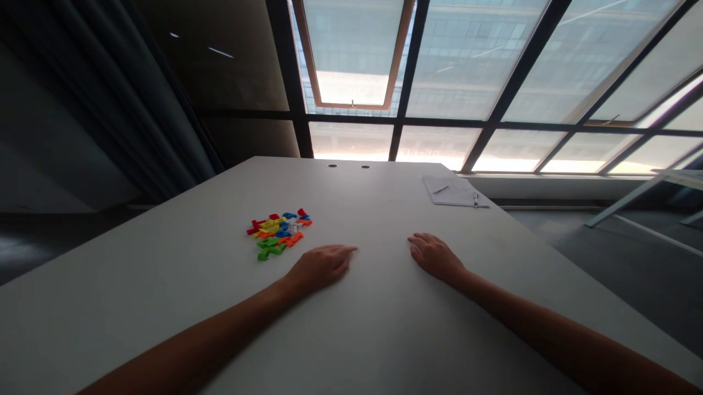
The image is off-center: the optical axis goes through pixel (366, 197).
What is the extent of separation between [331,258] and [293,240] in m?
0.160

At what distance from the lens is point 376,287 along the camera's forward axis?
346 mm

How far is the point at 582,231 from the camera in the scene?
5.559ft

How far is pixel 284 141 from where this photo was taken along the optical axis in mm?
1478

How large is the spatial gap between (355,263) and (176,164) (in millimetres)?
1869

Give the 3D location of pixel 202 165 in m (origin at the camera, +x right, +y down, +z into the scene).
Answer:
(-1.434, -0.376, 1.505)

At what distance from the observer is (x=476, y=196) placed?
0.735m

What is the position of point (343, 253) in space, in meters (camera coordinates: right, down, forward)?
(-0.048, 0.164, 0.375)

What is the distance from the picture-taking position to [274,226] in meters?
0.498

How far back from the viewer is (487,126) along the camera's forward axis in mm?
1544

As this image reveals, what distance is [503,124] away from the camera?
1525mm

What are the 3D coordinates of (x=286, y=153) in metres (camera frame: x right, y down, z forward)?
(-0.716, -0.530, 1.555)

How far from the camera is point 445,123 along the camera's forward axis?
4.925 feet

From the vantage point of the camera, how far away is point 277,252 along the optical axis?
16.43 inches
